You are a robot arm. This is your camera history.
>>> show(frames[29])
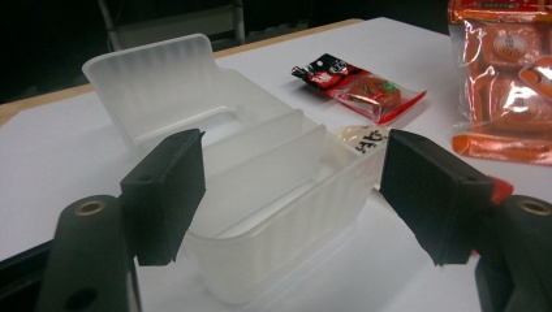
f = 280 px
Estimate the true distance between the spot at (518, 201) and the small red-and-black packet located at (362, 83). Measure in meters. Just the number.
0.314
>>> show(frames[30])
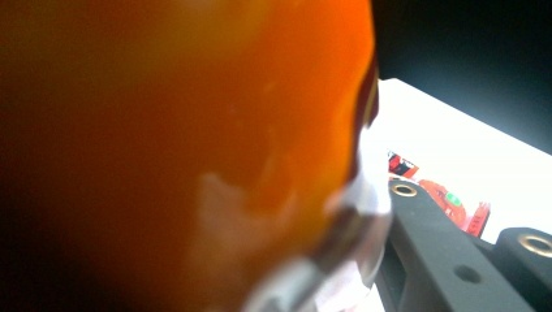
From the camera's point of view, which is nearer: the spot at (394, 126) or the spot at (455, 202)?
spot at (455, 202)
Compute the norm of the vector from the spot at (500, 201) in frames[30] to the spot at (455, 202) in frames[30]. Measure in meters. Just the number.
0.090
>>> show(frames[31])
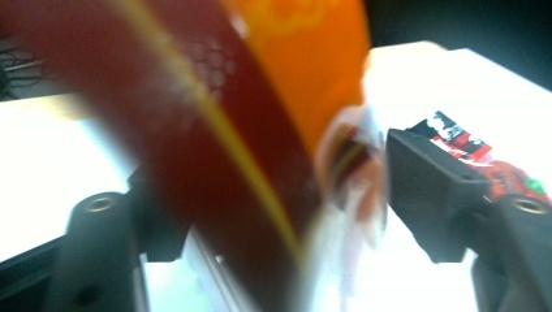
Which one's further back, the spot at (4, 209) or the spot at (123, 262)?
spot at (4, 209)
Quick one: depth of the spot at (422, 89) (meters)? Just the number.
0.409
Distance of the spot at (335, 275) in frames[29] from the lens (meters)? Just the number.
0.196
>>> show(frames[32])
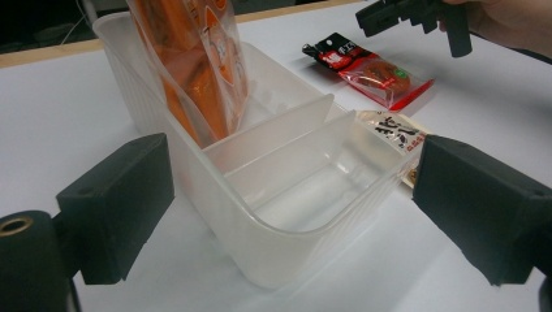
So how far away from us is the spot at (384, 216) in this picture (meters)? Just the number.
0.229
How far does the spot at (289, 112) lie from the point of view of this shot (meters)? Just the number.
0.205
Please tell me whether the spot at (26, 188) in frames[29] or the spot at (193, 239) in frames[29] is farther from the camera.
spot at (26, 188) in frames[29]
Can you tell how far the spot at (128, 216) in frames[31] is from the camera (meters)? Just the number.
0.066
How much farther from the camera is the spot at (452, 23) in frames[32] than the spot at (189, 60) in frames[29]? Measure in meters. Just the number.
0.050
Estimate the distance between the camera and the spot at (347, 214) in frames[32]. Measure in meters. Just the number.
0.119
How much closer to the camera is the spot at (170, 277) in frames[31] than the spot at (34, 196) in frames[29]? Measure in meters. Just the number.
0.069
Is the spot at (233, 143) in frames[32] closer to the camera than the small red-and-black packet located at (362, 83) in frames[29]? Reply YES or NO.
YES
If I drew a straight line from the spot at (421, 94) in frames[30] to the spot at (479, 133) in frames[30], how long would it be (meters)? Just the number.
0.142
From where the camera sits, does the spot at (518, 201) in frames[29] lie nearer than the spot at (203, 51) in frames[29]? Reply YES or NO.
YES
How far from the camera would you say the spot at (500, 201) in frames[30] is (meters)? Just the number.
0.358
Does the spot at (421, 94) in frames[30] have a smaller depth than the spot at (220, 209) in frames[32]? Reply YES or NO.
NO
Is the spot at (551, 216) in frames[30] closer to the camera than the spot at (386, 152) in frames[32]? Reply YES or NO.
NO
